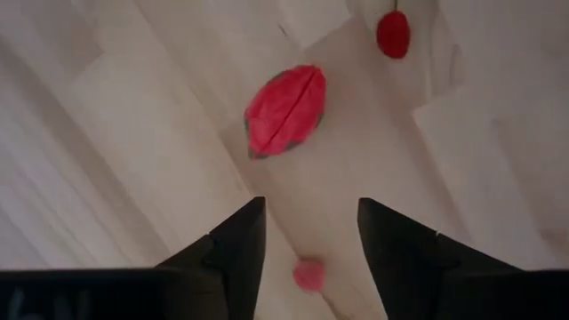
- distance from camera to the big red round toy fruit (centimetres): 18.0
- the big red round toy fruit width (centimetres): 5.3
